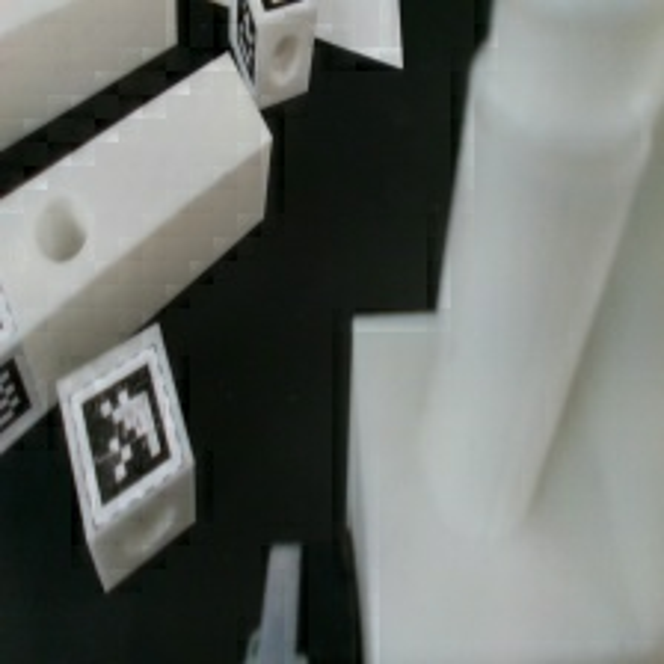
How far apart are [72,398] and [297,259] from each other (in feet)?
0.317

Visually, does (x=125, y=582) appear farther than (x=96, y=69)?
No

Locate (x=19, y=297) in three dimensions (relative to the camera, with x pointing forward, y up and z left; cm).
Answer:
(14.3, 0.5, 9.7)

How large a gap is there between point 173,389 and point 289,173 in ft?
0.316

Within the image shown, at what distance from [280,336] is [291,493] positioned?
0.039 m

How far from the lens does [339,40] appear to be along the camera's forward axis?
0.259 meters

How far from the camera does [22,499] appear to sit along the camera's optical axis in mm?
154

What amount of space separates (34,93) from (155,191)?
2.73 inches

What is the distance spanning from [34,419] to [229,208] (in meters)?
0.080

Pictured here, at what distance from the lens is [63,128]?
201 mm

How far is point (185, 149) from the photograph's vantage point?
174mm

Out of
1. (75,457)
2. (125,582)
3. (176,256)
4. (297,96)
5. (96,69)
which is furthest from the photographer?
(297,96)

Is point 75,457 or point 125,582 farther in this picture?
point 125,582

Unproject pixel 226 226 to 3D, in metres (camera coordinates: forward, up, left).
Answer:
(0.192, 0.023, 0.045)

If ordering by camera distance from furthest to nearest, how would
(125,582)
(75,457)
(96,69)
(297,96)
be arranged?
(297,96) > (96,69) > (125,582) > (75,457)

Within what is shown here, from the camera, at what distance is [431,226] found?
233 mm

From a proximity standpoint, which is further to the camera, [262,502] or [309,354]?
[309,354]

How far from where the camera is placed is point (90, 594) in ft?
0.492

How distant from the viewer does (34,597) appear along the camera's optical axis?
14.6 centimetres

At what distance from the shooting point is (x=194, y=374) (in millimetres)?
181

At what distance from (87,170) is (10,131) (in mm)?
57

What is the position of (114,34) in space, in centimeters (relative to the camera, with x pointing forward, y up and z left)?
(20.4, 7.1, 9.6)

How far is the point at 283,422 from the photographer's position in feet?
0.600
